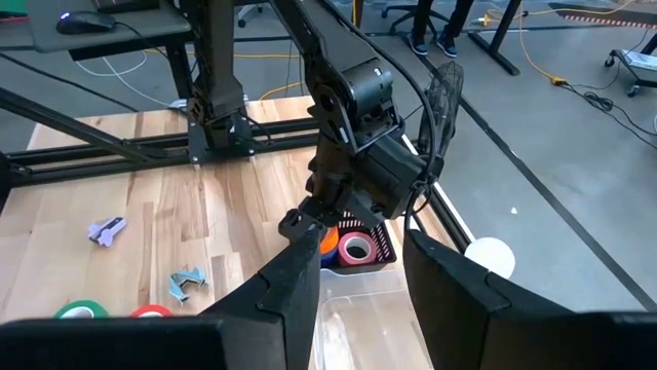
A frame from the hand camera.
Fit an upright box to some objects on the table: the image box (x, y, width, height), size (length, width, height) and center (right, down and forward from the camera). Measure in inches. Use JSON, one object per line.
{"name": "purple plastic clamp", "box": [88, 217, 38, 30], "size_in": [1.9, 1.3, 0.9], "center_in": [-13.8, 2.9, 21.1]}

